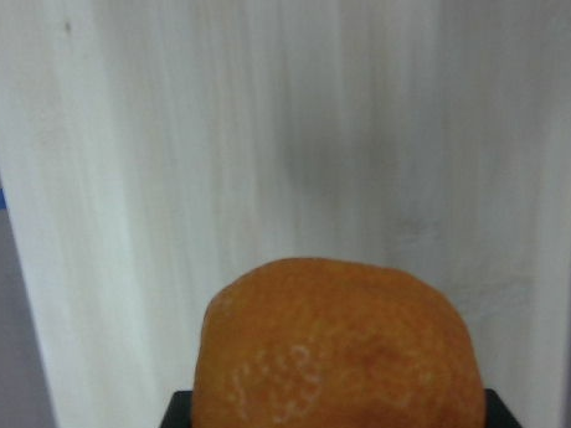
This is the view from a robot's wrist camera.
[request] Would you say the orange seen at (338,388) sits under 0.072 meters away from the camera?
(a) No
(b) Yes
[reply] a
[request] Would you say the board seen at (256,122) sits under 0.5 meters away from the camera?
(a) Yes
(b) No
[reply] a
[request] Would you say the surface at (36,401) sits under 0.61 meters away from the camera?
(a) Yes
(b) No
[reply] a
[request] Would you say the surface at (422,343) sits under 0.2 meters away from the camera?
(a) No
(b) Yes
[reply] b
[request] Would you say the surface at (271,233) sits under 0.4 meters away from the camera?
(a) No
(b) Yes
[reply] b
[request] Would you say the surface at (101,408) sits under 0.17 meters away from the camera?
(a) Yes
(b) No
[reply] b
